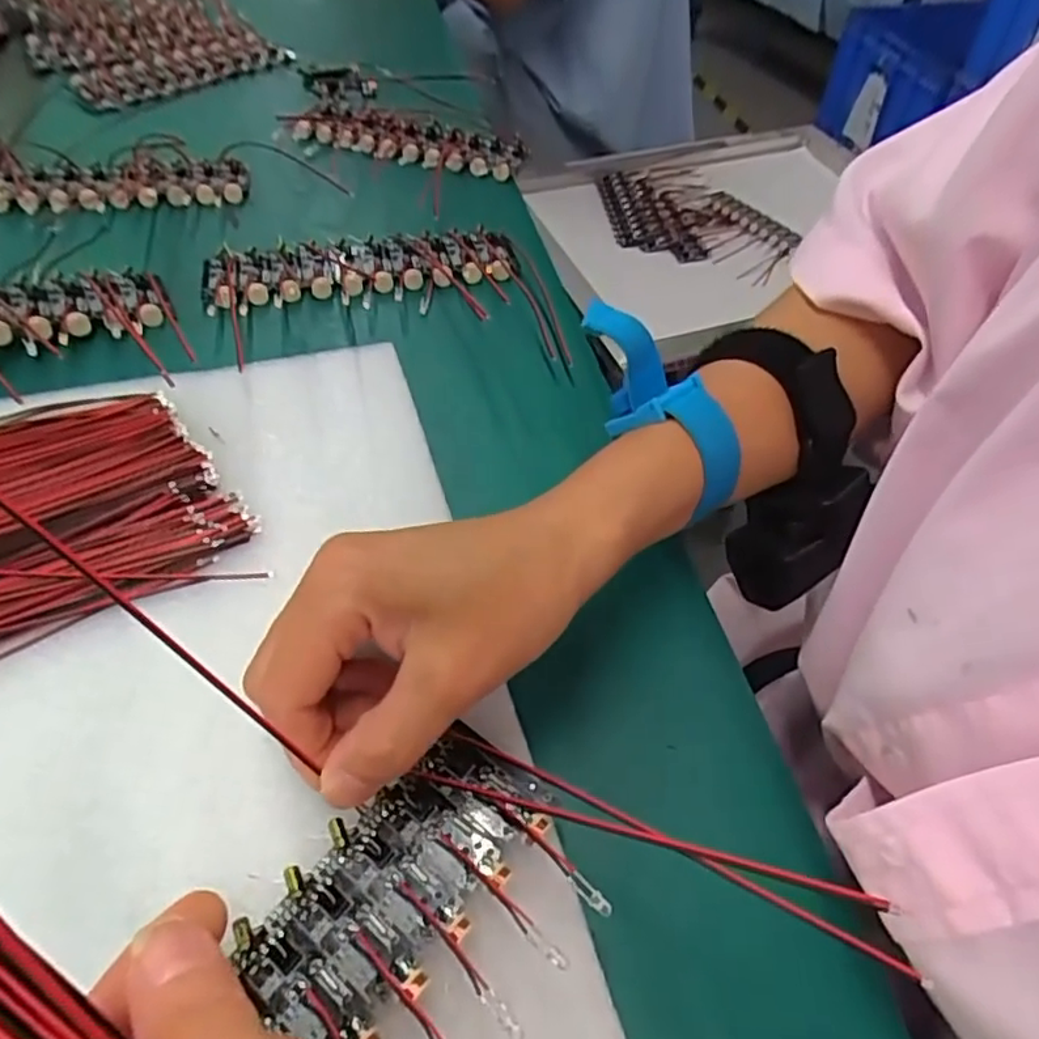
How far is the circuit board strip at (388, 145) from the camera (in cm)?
48.6
